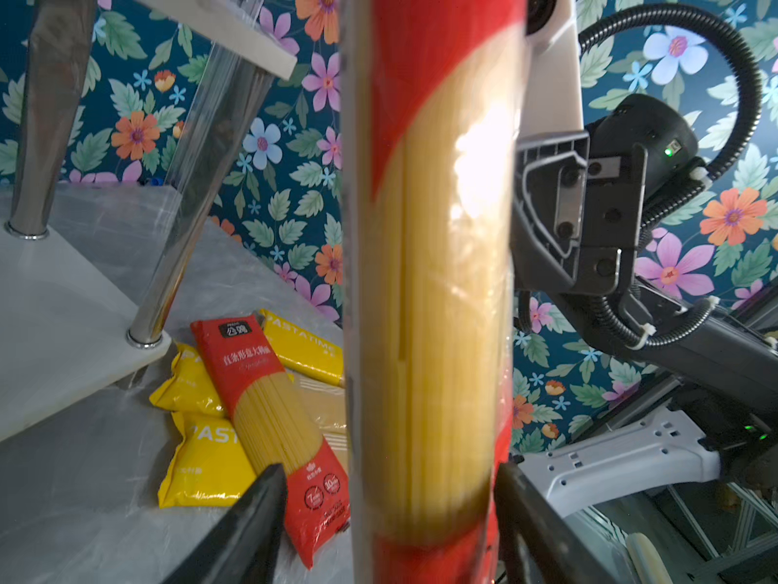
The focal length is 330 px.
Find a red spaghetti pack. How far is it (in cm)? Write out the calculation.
Location: (242, 363)
Endpoints: (220, 319), (333, 535)
Size in pixels = sqrt((333 - 220)^2 + (535 - 319)^2) = 244 px
True size: about 27.6 cm
Distance = focal length * true size / size in pixels = 330 * 27.6 / 244 = 37.3 cm
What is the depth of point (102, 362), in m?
0.29
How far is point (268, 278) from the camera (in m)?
0.65
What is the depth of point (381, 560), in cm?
8.5
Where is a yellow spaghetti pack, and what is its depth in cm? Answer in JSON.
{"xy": [307, 354], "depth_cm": 52.3}
